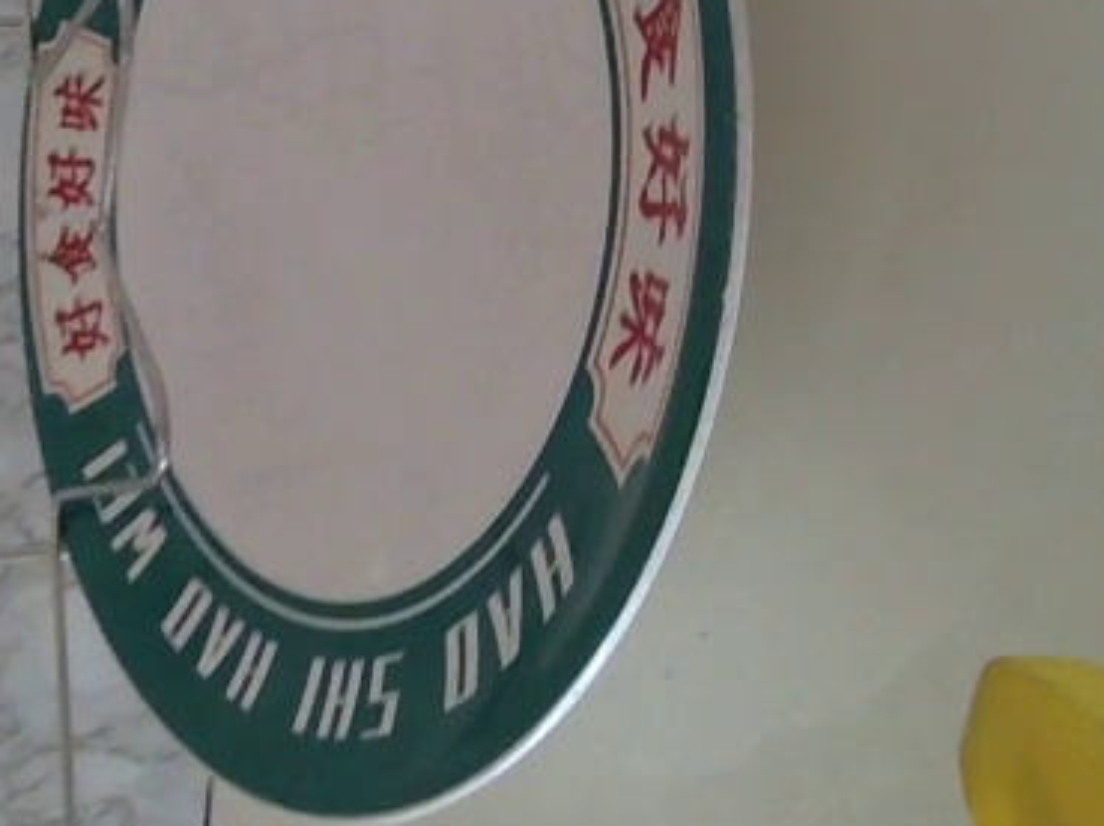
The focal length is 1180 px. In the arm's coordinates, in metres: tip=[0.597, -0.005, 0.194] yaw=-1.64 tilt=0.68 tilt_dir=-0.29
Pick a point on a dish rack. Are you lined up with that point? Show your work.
Dish rack: at (4, 809)
Where the gripper would land if it went straight down: (285, 626)
Gap right in the picture ≈ -0.050 m
Gap up in the picture ≈ -0.044 m
Picture right, in the arm's axes = (cos(yaw), sin(yaw)) = (cos(-1.64), sin(-1.64)) = (-0.069, -0.998)
Picture up, in the arm's axes = (-sin(yaw), cos(yaw)) = (0.998, -0.069)
Move = gap right × picture right + gap up × picture up = -0.050 × (-0.069, -0.998) + (-0.044) × (0.998, -0.069) = (-0.040, 0.053) m
New position = tip + move = (0.597, -0.005) + (-0.040, 0.053) = (0.557, 0.048) m
Distance to move = √((-0.040)² + 0.053²) = 0.066 m
Lined up (within 0.02 m)? 0.066 ≥ 0.02, so no
